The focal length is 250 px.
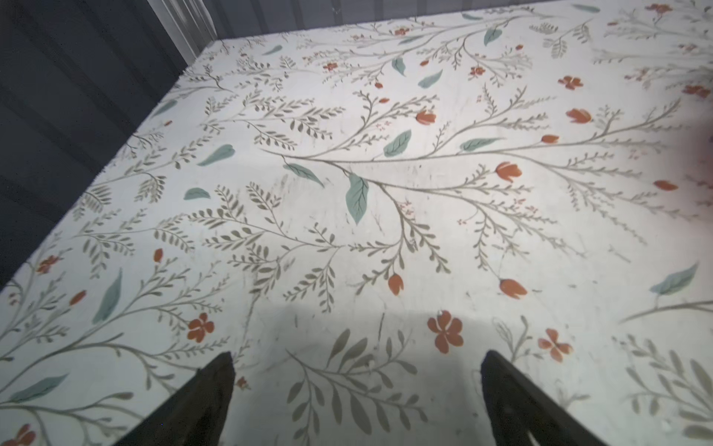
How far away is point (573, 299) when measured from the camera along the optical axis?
0.117 metres

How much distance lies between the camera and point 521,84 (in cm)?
20.3

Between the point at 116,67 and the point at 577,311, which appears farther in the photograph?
the point at 116,67

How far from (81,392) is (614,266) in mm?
272

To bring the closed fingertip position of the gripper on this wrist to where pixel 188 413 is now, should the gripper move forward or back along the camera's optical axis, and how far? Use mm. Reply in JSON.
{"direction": "back", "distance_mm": 25}

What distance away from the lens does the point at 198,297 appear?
14.4cm

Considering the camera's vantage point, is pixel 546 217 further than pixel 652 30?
No

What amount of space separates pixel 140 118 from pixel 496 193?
1.293 feet

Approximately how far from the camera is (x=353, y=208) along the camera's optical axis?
162mm

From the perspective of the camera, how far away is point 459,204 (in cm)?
15.3

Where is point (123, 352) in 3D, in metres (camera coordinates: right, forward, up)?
(-0.125, 0.134, -0.065)

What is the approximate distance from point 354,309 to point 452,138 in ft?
0.438

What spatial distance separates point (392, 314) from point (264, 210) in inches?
4.18

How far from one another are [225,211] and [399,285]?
0.422ft

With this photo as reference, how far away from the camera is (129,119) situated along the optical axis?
29.3 centimetres

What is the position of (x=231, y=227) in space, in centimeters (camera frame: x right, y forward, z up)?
(-8.4, 16.8, -0.3)

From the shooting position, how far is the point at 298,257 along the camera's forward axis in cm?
14.9

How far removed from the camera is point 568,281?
121 millimetres

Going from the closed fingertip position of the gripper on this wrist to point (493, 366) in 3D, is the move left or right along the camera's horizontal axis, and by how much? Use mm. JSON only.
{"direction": "right", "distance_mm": 48}

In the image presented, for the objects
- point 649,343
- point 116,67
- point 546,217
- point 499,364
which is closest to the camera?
point 499,364

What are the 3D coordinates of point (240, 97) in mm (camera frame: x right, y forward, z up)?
(-118, 253, 118)

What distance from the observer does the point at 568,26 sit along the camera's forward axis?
0.780 feet

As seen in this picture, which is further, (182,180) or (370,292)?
(182,180)

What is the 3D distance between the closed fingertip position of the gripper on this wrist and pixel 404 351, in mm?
32

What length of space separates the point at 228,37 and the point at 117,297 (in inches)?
15.34

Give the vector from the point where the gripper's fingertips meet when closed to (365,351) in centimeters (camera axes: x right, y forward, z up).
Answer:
(0.5, 2.4, -0.6)

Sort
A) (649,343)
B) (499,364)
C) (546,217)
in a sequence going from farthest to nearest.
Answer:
(546,217) → (649,343) → (499,364)
